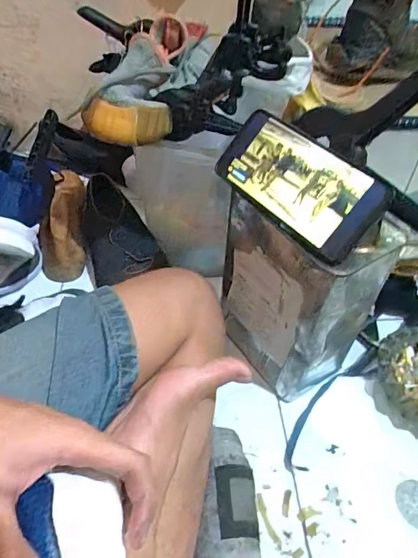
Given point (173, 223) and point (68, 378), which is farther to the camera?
point (173, 223)

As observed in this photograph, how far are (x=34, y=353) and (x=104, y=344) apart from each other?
6.3 centimetres

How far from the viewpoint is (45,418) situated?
0.247 meters

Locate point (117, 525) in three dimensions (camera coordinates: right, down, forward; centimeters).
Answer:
(-5.7, 15.5, 26.3)

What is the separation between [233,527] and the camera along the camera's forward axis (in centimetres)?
39.1

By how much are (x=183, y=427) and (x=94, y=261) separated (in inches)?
14.26

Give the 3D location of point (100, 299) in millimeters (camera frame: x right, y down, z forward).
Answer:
(-111, 21, 430)

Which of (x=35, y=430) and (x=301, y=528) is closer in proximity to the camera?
(x=35, y=430)

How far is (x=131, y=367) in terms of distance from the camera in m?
0.391

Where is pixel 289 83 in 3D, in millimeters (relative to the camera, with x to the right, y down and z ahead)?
(132, -320, 688)

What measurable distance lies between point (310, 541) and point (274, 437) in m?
0.108

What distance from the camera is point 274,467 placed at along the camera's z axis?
470mm

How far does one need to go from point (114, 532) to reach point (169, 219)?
50.1 centimetres

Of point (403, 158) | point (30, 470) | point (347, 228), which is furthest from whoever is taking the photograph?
point (403, 158)

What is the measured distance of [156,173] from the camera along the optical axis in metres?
0.711

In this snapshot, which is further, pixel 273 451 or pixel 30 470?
pixel 273 451

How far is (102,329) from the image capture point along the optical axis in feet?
1.336

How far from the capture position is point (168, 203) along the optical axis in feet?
2.303

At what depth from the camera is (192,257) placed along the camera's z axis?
64.5 centimetres

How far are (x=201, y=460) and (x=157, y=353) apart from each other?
0.111 metres

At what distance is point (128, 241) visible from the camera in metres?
0.634

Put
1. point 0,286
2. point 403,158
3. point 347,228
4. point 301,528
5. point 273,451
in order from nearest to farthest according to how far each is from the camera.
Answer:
point 347,228
point 301,528
point 273,451
point 0,286
point 403,158

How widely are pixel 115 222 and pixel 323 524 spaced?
1.611 ft
